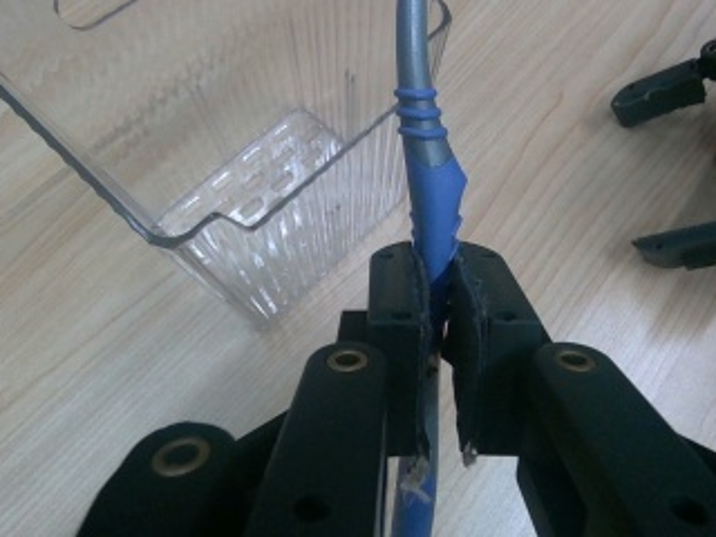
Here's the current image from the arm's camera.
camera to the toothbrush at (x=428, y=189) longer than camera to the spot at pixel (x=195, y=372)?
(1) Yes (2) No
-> 2
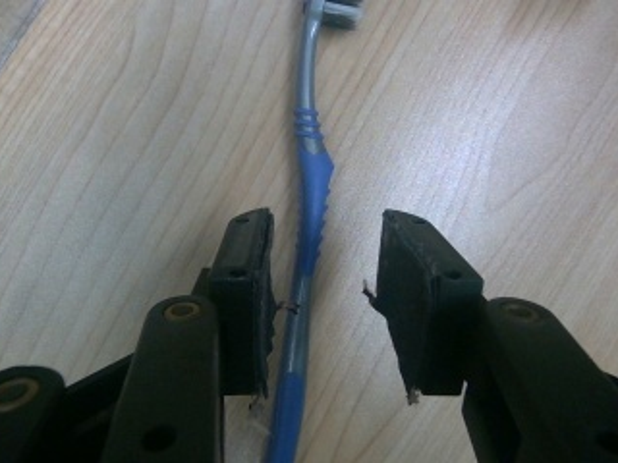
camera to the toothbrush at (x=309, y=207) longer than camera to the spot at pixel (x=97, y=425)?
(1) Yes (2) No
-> 1
